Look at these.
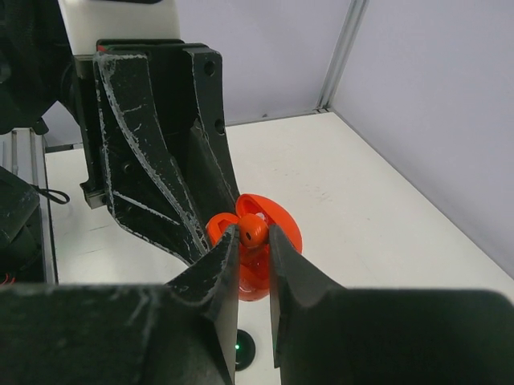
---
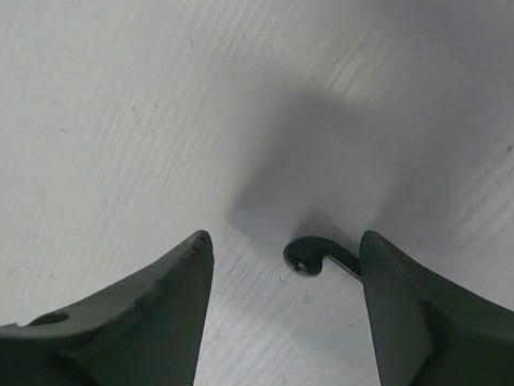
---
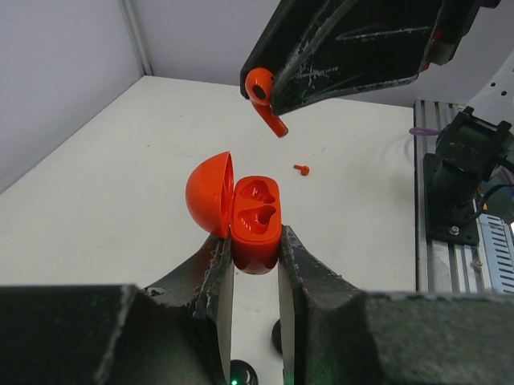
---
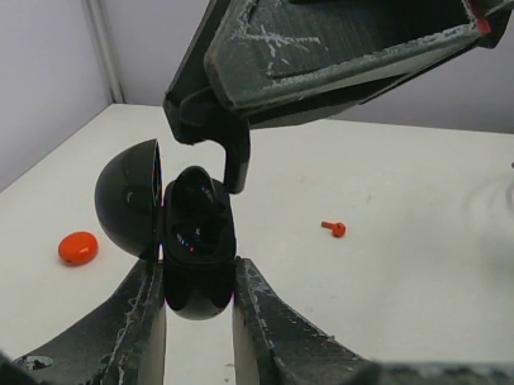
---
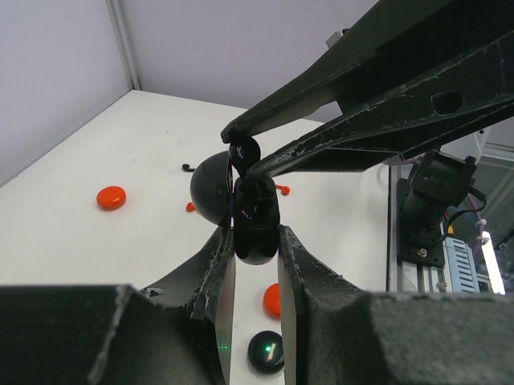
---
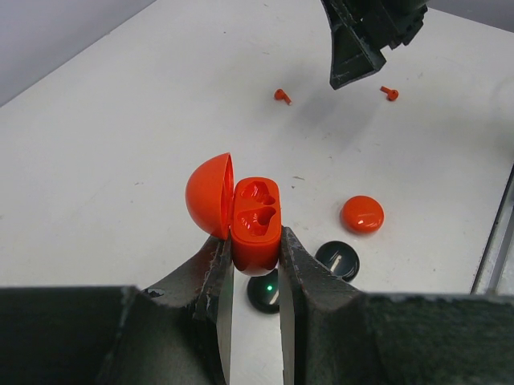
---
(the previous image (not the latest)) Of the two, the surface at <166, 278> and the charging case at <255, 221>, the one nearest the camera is the surface at <166, 278>.
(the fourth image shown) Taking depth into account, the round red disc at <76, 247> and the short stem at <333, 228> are 30.9 cm apart.
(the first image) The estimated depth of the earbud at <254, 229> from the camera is 14.1 cm.
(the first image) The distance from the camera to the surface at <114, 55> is 13.8 cm.
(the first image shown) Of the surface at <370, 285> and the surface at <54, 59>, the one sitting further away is the surface at <370, 285>.
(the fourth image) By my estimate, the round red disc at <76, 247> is 58.1 cm from the camera.
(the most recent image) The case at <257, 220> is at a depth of 13.2 cm.
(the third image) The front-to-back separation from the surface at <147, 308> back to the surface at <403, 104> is 70.5 cm.
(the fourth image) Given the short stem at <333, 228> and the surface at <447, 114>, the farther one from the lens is the surface at <447, 114>.
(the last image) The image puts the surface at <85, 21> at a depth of 56.8 cm.
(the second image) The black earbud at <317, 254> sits 15.0 cm from the camera.
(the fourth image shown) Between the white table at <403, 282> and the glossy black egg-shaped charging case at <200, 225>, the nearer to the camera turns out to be the glossy black egg-shaped charging case.
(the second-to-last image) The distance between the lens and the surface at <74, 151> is 67.5 cm.
